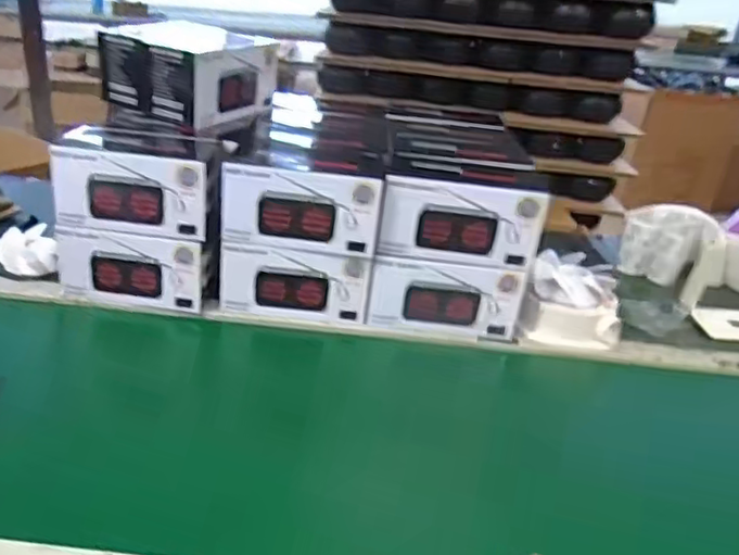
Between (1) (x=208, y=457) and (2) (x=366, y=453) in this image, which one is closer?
(2) (x=366, y=453)

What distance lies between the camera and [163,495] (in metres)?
1.078

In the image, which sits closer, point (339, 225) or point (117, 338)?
point (339, 225)

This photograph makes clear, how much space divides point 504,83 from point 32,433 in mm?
1321

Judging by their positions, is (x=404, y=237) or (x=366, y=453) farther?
(x=366, y=453)

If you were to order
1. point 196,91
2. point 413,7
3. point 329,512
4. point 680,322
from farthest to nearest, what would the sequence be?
point 413,7
point 329,512
point 680,322
point 196,91

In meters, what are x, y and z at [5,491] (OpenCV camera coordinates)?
(-0.525, 0.309, 0.901)

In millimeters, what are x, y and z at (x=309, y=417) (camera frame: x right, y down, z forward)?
(-90, 209, 978)

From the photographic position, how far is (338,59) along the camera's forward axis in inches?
65.09

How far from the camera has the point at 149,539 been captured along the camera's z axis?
106.3cm

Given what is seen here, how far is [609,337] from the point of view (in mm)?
894

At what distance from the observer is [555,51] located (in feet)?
5.436

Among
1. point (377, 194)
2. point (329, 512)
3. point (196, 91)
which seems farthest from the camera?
point (329, 512)

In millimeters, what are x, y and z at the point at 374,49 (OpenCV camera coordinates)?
(10, -555, 1654)

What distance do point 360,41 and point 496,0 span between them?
1.063 ft

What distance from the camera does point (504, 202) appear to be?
0.800 meters

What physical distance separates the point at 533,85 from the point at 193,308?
45.73 inches

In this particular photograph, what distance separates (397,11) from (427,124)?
709 millimetres

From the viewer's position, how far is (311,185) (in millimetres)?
792

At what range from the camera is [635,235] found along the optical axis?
1.088m

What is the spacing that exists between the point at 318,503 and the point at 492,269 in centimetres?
48.6

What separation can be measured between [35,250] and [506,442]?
2.385ft

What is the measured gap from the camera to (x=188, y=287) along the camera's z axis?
0.839m
